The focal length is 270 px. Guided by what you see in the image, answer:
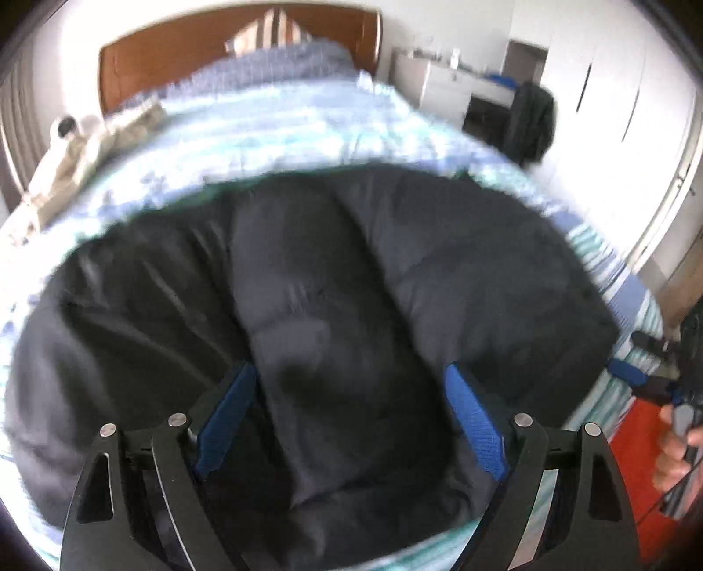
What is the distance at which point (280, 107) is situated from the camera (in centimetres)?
67.5

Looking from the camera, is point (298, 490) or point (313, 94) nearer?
point (298, 490)

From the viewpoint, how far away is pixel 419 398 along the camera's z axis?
12.4 cm

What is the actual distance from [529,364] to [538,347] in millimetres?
13

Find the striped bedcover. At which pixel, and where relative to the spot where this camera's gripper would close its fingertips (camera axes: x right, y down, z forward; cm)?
(272, 145), offset (-14.8, -31.7, 32.5)

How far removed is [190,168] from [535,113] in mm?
2121

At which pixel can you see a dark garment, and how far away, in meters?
(531, 118), 1.304 meters

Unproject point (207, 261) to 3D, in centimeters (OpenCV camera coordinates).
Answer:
(-10.0, -2.1, 17.2)

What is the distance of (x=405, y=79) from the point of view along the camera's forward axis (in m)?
1.382

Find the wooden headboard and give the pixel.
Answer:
(175, 52)

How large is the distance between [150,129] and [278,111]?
1.334 feet

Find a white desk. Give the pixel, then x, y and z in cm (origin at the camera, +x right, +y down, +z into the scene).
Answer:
(443,84), at (58.8, -129.1, 125.3)

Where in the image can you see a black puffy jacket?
(352, 281)

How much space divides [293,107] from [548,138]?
2.030 m

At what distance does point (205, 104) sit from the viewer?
2.413ft

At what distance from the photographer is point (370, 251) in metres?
0.190

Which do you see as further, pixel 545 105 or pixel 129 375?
pixel 545 105

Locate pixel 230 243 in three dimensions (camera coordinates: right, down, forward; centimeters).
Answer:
(-8.5, -3.4, 18.1)

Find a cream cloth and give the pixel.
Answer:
(84, 149)

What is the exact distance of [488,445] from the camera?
6.6 centimetres

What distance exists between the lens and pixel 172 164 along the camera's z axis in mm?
376

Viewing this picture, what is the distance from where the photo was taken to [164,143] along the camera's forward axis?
475 millimetres

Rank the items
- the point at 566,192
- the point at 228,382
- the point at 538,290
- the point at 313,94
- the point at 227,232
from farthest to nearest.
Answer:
the point at 566,192
the point at 313,94
the point at 227,232
the point at 538,290
the point at 228,382
